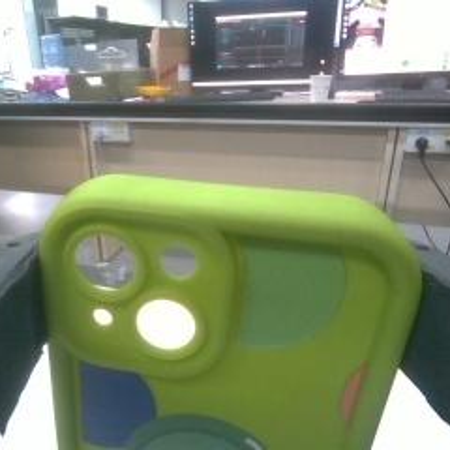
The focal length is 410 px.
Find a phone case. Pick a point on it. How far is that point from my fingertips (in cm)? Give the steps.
Where the fingertips would meet: at (204, 249), depth: about 11.2 cm
Phone case: at (231, 293), depth: about 8.2 cm
Forward = object depth - fingertip depth = 8.2 - 11.2 = -3.0 cm
Right of the fingertips: about 0.3 cm
Down from the fingertips: about 0.7 cm
Total distance = sqrt(forward^2 + right^2 + down^2) = sqrt((-3.0)^2 + 0.3^2 + 0.7^2) = 3.1 cm
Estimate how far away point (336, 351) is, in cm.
8.4
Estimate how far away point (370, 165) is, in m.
1.45
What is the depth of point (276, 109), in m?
1.09
